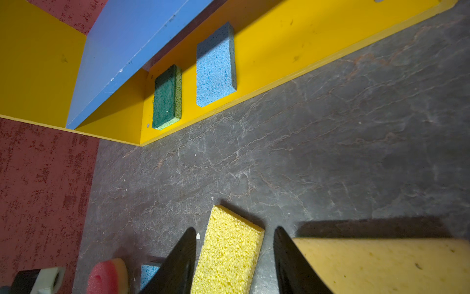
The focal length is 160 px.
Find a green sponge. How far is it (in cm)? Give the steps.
Position in the image: (167, 100)
Edge pixels: (166, 127), (170, 67)
Apparent size = √((170 − 166)² + (127 − 67)²) = 60 px
True size ≈ 11.8 cm
Depth = focal length × true size / apparent size = 160 × 11.8 / 60 = 31.5 cm
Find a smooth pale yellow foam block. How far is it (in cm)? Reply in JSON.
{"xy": [358, 265], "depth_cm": 12.9}
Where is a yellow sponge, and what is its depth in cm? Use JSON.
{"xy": [234, 237], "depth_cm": 20.1}
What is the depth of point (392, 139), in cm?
14.9
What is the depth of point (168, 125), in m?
0.331
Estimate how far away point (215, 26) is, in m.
0.312
